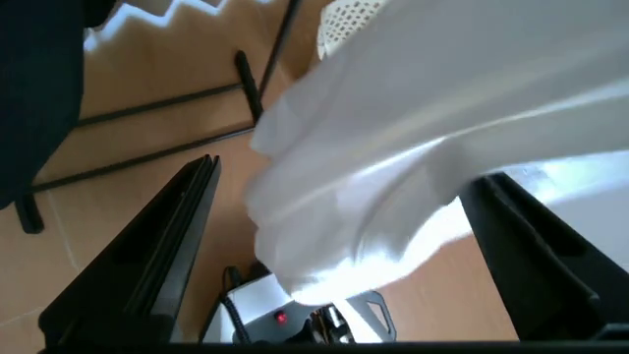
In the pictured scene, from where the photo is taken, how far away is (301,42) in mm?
1204

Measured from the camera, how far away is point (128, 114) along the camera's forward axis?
3.336 ft

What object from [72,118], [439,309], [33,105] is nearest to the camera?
[33,105]

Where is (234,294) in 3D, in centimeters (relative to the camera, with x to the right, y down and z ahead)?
(-19.2, 29.5, 80.7)

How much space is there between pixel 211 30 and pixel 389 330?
114.0 centimetres

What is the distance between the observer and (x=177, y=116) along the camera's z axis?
3.476ft

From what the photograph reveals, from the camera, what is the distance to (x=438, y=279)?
50.33 inches

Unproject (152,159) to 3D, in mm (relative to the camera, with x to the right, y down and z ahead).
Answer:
(-506, -56, 1027)

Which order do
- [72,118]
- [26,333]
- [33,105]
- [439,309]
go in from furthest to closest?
1. [439,309]
2. [26,333]
3. [72,118]
4. [33,105]

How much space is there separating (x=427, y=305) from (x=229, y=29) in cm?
126.9

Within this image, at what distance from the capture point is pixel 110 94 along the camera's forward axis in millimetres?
1009

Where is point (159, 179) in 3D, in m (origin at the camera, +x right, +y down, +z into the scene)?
(-0.483, 0.007, 1.026)

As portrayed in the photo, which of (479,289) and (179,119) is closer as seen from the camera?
(179,119)

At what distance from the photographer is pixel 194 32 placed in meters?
1.099

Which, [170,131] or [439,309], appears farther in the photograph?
[439,309]

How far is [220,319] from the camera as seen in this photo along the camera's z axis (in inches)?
31.45

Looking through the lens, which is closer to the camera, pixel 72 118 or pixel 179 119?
pixel 72 118

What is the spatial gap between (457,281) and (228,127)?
3.558 ft

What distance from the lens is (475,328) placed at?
51.07 inches

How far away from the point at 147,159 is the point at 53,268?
40.3 centimetres

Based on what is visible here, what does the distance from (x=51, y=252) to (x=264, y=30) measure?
3.224 ft

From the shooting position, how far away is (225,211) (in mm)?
1072

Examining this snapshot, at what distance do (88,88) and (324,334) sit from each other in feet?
3.389
